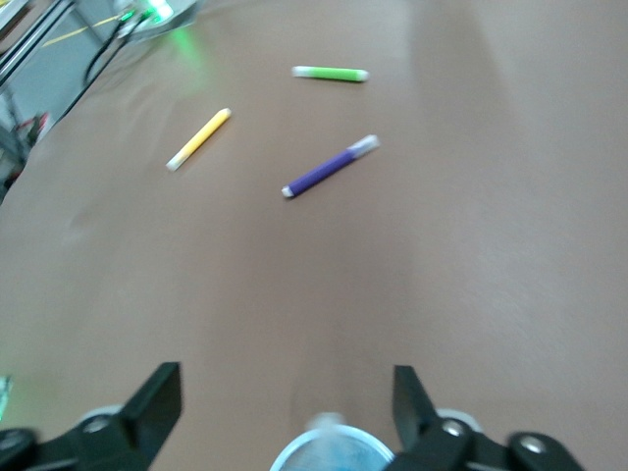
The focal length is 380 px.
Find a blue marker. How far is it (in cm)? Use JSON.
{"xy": [369, 142], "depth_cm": 47.3}
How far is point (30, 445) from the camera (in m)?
0.099
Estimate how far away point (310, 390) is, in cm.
33.7
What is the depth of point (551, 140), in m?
0.397
